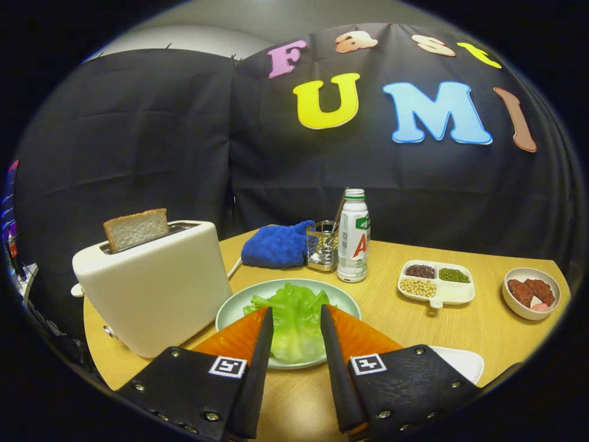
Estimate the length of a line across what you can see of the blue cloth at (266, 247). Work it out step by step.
True span ≈ 15.8 cm
Edge pixels: (242, 250), (305, 243)
Span in pixels = √((305 - 242)² + (250 - 243)²) = 63 px
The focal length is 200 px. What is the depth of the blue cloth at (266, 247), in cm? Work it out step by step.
Distance = focal length · true span / span in pixels = 200 · 15.8 / 63 = 50.2 cm
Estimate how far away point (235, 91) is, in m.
0.90
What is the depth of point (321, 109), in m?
0.67
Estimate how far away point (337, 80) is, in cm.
58.5
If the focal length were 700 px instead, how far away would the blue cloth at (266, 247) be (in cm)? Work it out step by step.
Distance = focal length · true span / span in pixels = 700 · 15.8 / 63 = 175.6 cm
